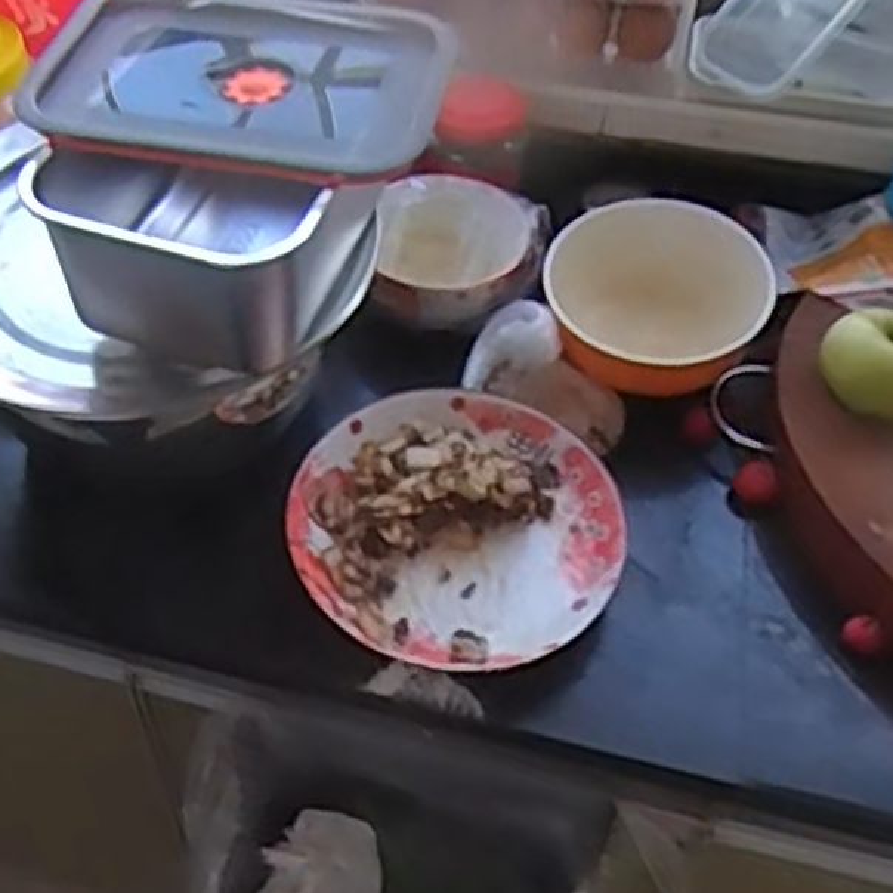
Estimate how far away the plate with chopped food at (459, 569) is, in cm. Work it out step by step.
Opposite edges: (284, 530), (629, 532)
True span ≈ 21.4 cm
Apparent span = sqrt((629 - 284)^2 + (532 - 530)^2) = 345 px
Focal length ≈ 1090 px
Depth = focal length * true span / apparent span = 1090 * 21.4 / 345 = 67.6 cm
